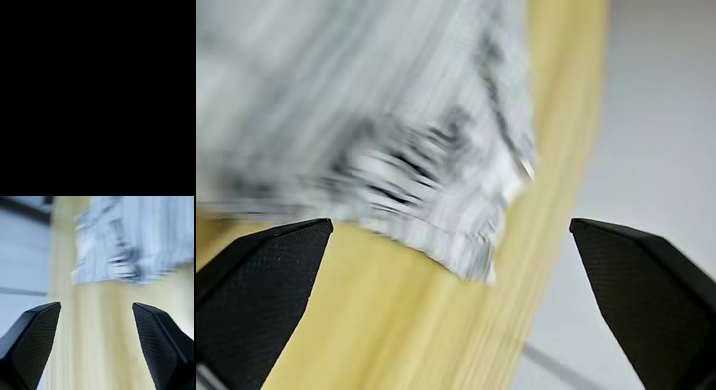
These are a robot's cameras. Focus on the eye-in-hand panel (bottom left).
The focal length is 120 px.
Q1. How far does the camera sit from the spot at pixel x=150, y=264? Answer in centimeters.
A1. 14cm

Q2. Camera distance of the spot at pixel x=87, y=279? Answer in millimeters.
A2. 280mm

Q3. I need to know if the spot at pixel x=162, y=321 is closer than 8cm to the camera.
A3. Yes

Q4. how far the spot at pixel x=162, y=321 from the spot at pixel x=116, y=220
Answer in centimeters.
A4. 19cm

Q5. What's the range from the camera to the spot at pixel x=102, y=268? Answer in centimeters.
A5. 23cm

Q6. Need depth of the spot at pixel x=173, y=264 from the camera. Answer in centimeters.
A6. 11cm

